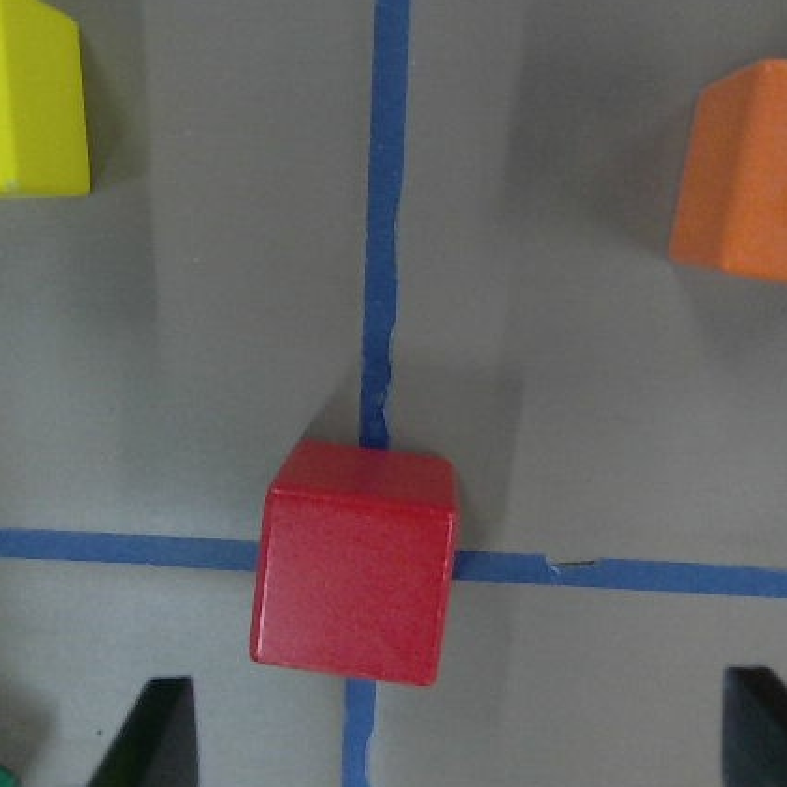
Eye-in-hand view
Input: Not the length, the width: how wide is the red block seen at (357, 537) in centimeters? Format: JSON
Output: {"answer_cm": 4.8}
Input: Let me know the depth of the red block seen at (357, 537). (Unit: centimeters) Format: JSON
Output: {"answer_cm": 21.7}
